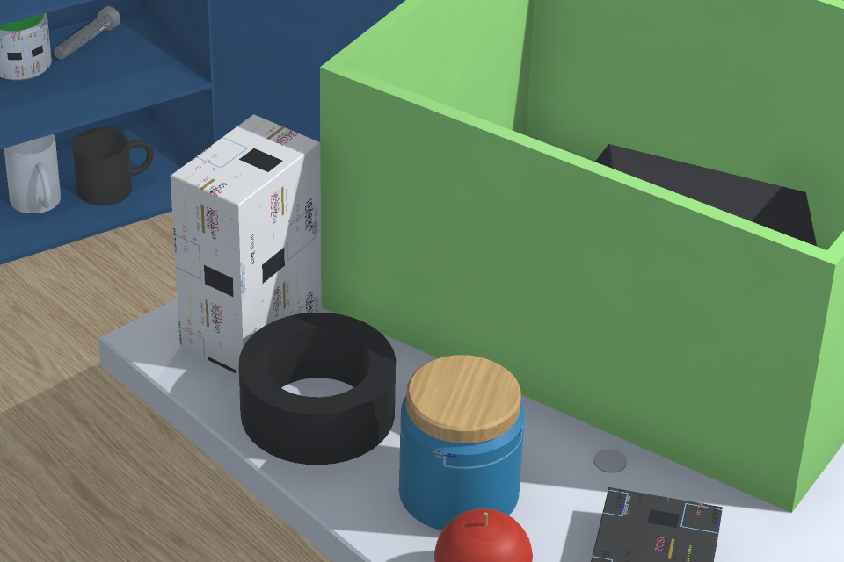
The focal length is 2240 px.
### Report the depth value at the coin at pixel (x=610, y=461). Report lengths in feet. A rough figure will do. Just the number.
5

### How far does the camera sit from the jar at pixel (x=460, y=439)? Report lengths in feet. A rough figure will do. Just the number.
5

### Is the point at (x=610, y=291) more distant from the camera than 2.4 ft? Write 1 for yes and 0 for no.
1

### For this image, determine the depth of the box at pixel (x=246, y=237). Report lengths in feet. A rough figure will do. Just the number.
5

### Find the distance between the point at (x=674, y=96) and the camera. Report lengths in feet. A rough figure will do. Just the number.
6

